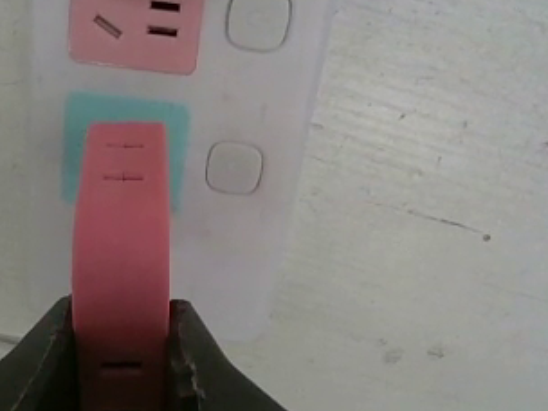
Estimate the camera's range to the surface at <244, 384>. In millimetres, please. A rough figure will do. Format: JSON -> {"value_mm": 98}
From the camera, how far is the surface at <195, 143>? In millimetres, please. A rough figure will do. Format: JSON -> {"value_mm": 195}
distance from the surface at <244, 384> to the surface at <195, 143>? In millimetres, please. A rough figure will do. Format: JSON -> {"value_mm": 107}
